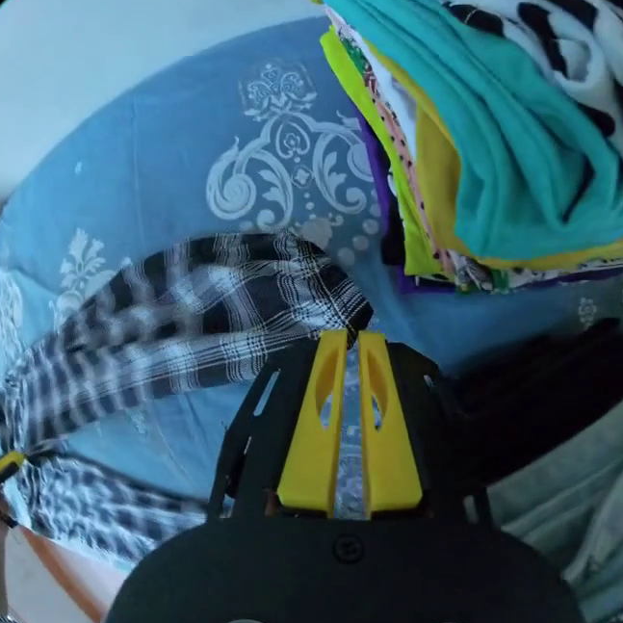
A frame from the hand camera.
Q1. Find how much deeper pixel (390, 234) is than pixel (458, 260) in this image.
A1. 0.075 m.

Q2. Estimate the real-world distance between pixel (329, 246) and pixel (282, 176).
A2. 0.092 m.

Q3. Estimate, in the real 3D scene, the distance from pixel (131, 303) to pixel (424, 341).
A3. 0.323 m.

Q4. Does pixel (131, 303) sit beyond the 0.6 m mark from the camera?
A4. No.

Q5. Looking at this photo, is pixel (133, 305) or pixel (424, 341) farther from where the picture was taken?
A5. Pixel (133, 305).

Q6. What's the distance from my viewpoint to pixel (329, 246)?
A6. 0.254 m.

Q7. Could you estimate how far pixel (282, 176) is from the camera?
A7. 0.264 m.

